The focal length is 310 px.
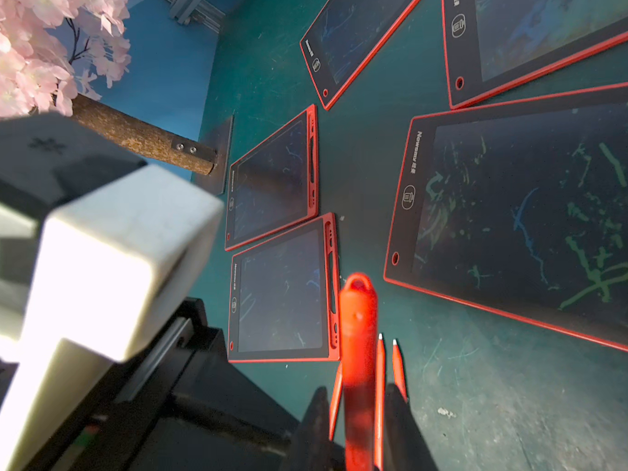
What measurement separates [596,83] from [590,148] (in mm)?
41

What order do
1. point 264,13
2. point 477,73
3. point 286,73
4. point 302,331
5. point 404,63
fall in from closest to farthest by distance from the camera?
point 477,73 → point 404,63 → point 302,331 → point 286,73 → point 264,13

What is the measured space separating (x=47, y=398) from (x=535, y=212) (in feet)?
0.799

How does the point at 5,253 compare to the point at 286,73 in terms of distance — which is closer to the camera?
the point at 5,253

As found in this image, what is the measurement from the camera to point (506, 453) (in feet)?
0.605

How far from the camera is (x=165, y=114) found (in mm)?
702

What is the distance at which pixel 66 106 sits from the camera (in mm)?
427

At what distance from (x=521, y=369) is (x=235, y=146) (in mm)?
525

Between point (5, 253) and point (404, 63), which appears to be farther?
point (404, 63)

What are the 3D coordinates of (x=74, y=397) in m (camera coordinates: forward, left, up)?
(0.097, 0.067, -0.043)

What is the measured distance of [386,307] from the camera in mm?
272

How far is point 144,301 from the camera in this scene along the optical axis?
6.7cm

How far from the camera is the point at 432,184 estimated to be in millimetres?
254

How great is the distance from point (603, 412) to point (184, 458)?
206 millimetres

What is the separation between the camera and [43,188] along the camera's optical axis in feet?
0.221

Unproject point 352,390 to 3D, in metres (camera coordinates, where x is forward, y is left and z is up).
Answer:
(0.085, -0.011, -0.040)

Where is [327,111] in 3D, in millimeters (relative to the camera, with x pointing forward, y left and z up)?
(385, -20, 145)

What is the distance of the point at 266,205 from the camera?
452 millimetres

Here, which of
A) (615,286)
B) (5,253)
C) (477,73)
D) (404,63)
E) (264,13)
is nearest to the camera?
(5,253)

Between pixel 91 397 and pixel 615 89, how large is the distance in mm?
294

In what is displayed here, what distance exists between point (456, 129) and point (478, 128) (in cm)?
1.9

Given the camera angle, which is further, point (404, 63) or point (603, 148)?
point (404, 63)

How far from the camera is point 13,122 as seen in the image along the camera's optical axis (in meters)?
0.077
